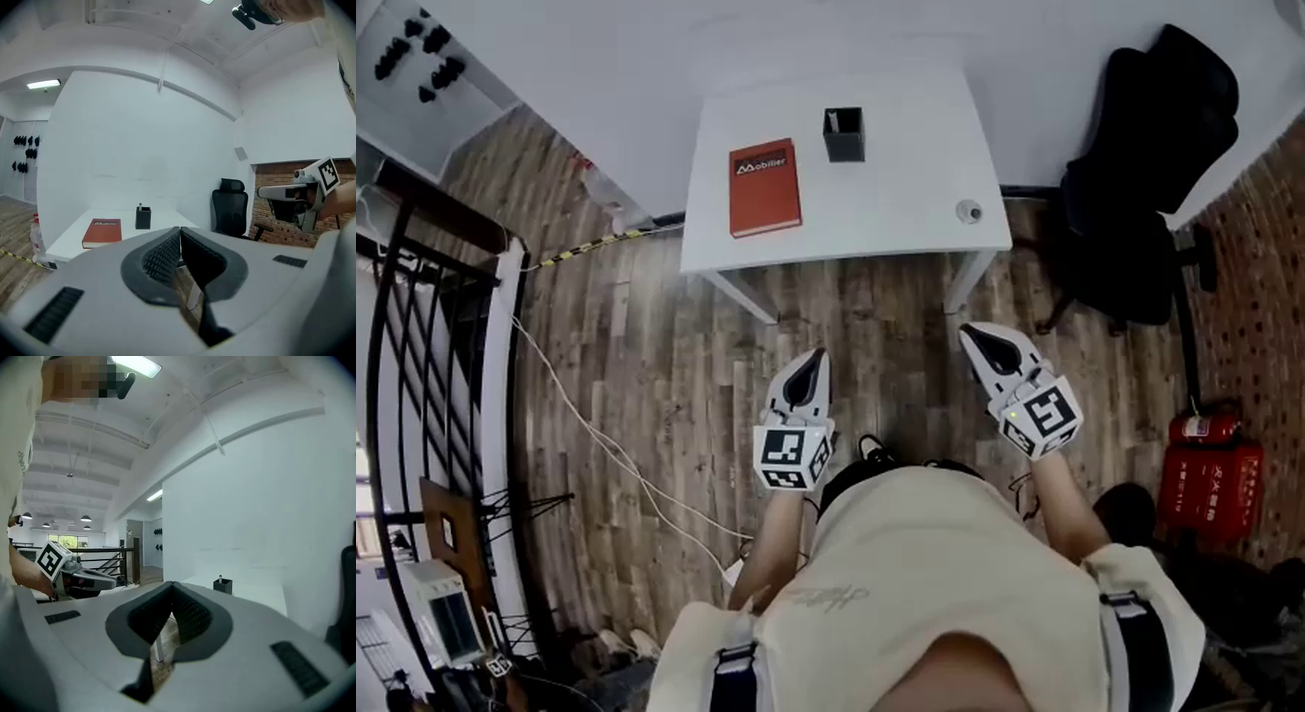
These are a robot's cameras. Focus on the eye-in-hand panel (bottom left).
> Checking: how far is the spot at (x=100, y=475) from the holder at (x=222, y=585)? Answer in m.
4.67
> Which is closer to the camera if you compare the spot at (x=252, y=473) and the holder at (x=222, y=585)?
holder at (x=222, y=585)
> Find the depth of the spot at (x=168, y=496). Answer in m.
1.43
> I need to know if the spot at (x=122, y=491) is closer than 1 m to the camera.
no
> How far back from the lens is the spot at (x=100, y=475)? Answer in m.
3.02
